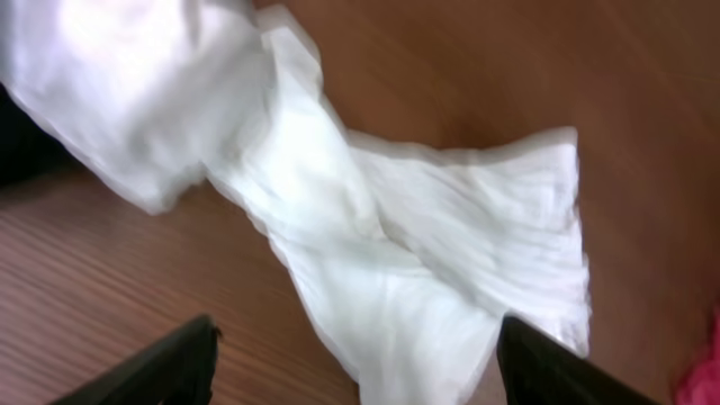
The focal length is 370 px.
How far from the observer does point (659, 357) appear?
1.479 ft

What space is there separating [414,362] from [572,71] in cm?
35.1

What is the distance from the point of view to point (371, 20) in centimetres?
30.5

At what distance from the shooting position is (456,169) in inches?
13.04

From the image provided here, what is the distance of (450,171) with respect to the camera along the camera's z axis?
0.33 meters

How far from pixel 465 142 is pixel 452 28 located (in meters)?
0.11

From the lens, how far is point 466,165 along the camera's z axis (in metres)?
0.34

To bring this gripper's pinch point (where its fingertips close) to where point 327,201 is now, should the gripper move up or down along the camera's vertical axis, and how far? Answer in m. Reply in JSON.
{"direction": "up", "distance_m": 0.035}

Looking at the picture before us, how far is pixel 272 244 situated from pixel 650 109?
494 mm

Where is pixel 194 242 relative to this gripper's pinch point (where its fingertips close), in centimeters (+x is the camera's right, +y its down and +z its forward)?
(-11.1, -0.7, 15.1)

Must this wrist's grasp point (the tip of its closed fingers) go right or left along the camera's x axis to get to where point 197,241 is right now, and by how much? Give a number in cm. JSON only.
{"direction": "left", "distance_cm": 10.9}

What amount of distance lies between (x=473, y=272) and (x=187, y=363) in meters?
0.29

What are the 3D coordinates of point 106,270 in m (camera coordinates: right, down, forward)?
(-0.159, 0.042, 0.226)

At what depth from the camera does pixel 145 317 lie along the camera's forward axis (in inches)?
9.20

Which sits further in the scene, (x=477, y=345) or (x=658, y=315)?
(x=658, y=315)

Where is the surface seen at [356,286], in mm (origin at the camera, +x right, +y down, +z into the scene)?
(-3, 66, 292)

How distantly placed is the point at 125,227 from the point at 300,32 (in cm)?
18.7

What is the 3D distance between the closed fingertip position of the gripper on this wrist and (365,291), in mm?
204

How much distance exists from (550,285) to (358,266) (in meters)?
0.20

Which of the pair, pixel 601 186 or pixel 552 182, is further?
pixel 601 186

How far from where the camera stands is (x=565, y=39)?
39.7cm

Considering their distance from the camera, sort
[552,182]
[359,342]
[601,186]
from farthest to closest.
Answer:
[601,186], [552,182], [359,342]

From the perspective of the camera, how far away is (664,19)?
18.58 inches

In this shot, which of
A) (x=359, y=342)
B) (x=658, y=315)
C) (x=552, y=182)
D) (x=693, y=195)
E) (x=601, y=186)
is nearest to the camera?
(x=359, y=342)

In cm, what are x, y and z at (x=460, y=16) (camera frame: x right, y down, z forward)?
(9.5, -17.6, 34.2)

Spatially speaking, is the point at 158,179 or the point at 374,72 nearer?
the point at 158,179

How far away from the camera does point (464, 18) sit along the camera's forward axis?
1.127 feet
